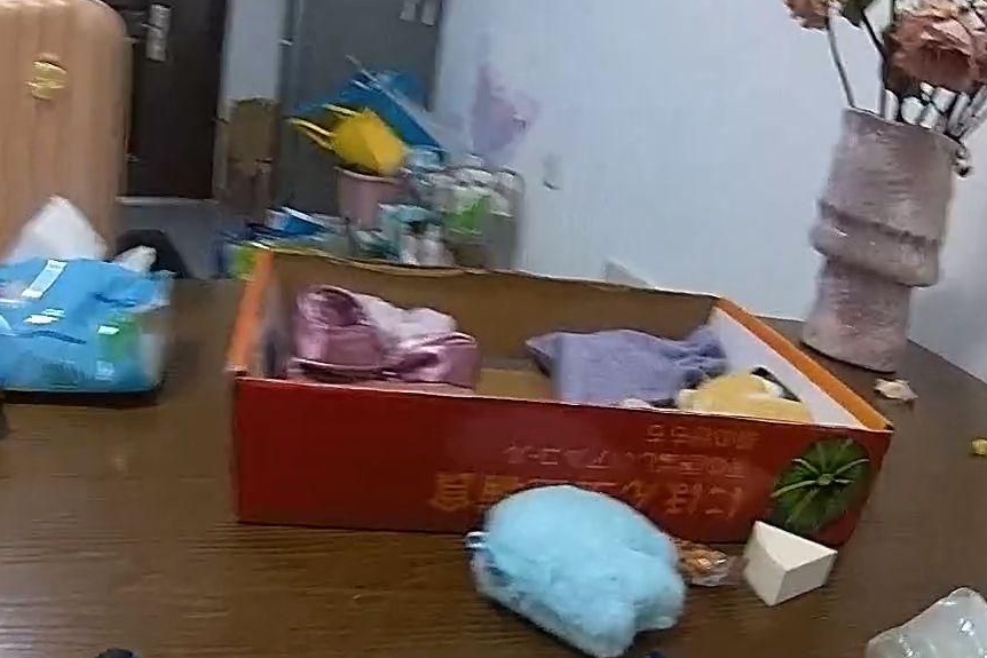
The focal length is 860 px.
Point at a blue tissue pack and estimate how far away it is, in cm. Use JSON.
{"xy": [32, 324], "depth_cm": 44.9}
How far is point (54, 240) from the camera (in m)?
0.469
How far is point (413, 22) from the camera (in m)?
2.859
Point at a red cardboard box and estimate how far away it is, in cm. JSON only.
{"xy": [318, 453], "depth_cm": 36.2}
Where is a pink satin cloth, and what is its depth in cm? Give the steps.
Pixel: (344, 340)
Opposite edges: (293, 331), (478, 344)
Size in pixels = √((478 - 293)² + (344 - 331)²) = 185 px
Physical size ≈ 10.4 cm
Distance = focal length · physical size / size in pixels = 860 · 10.4 / 185 = 48.3 cm
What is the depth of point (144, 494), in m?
0.389
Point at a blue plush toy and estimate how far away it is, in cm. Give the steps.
Pixel: (567, 556)
Opposite edges: (490, 512), (676, 620)
Size in pixels = √((676 - 490)² + (620 - 512)²) = 215 px
Physical size ≈ 8.7 cm
Distance = focal length · physical size / size in pixels = 860 · 8.7 / 215 = 34.8 cm
